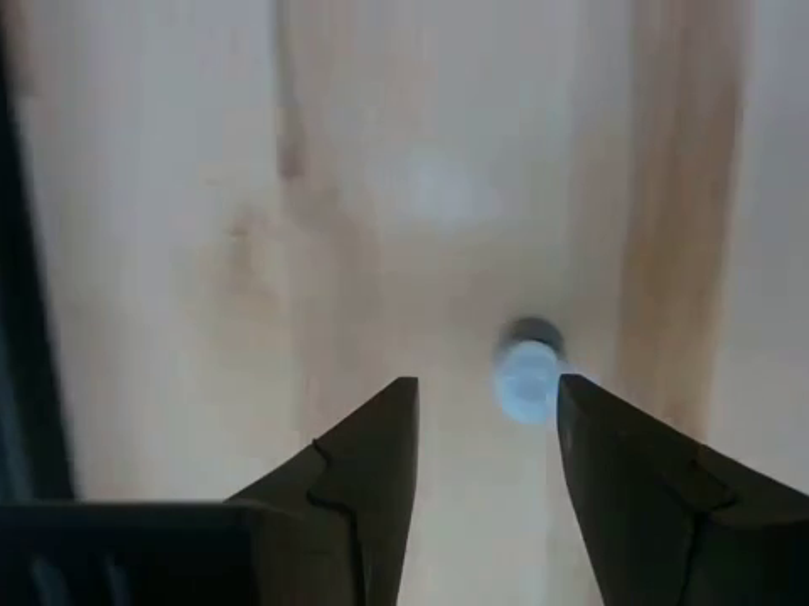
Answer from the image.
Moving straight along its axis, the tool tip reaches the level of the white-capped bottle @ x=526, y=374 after 2.0 centimeters.
